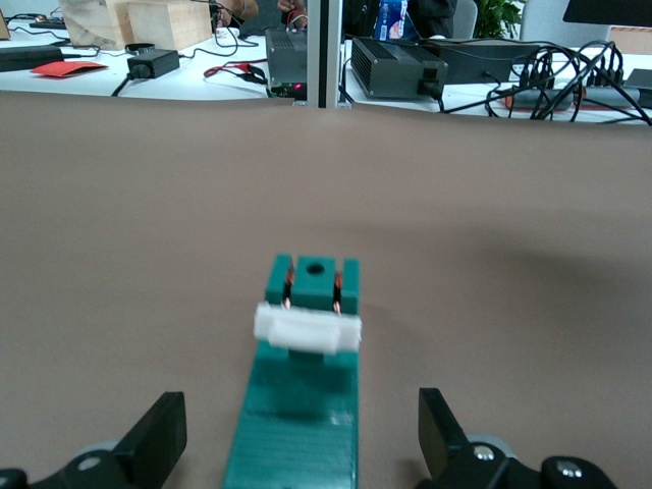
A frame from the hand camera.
nearer item, the spot at (366, 371) vs the spot at (552, 259):
The spot at (366, 371).
the spot at (329, 280) depth value:
6.8 inches.
which farther the spot at (43, 117) vs the spot at (342, 453):
The spot at (43, 117).
the spot at (564, 338) observed depth:
8.3 inches.
dist the spot at (329, 280) to the spot at (308, 148):
10.7 inches.
the spot at (308, 148) range from camera:
16.4 inches.
